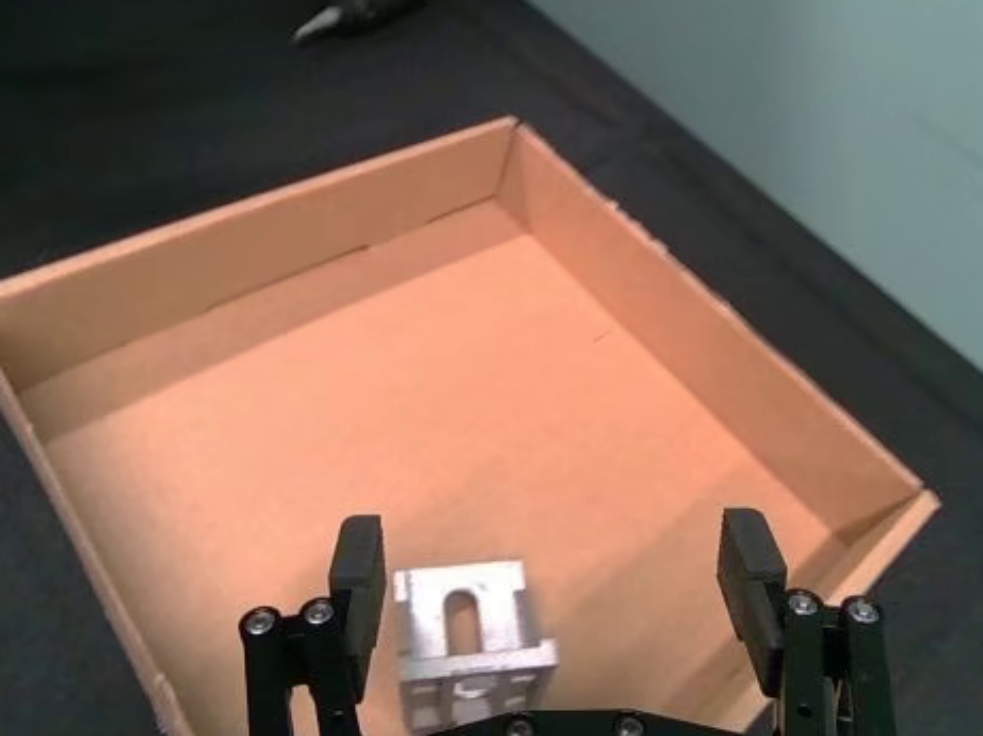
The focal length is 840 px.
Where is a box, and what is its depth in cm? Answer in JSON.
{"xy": [303, 375], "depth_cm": 27.5}
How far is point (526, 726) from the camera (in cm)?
10.7
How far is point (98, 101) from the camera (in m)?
0.347
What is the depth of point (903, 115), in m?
0.620
